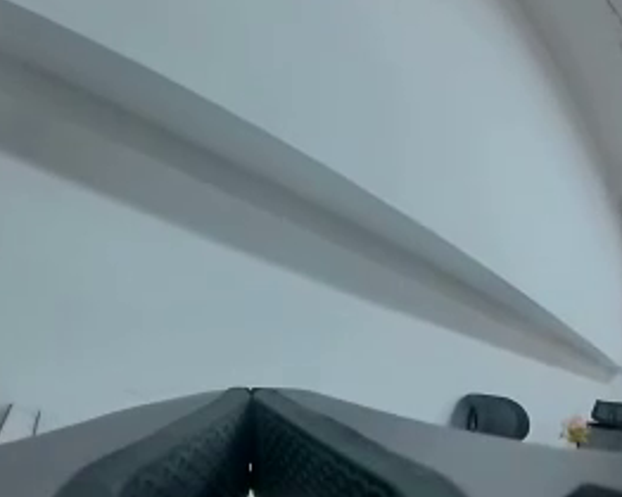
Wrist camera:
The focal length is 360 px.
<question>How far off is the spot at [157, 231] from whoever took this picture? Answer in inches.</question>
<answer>21.5 inches.</answer>
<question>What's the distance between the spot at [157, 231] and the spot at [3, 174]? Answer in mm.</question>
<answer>257 millimeters.</answer>
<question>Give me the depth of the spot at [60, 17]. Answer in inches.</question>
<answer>12.5 inches.</answer>
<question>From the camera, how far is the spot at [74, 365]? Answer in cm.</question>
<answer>45.2 centimeters.</answer>
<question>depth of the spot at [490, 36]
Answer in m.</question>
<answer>1.184 meters.</answer>
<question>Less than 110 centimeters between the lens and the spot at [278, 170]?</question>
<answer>Yes.</answer>
